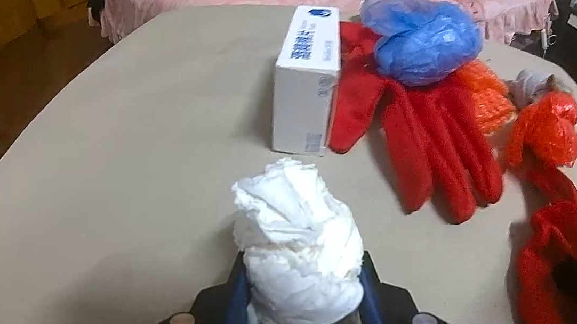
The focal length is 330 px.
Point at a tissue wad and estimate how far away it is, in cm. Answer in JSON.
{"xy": [302, 249], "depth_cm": 9.7}
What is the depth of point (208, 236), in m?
0.15
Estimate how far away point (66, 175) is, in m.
0.17
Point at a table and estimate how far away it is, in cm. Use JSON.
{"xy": [99, 164], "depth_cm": 18.1}
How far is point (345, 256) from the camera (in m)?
0.10
